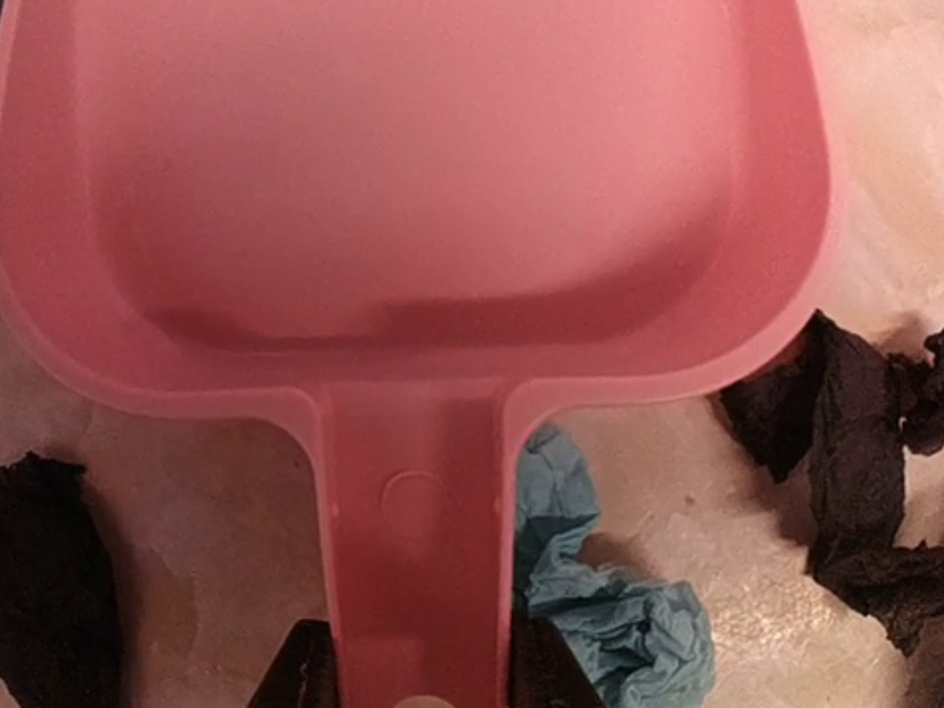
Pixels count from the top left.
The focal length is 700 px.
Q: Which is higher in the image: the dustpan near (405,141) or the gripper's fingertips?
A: The dustpan near (405,141).
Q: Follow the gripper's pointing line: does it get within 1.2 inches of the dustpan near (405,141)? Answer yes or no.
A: No.
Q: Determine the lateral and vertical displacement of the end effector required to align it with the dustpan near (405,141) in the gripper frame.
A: Left: 0.3 centimetres and up: 5.9 centimetres.
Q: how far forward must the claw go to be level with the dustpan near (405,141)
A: Approx. 5.9 centimetres.
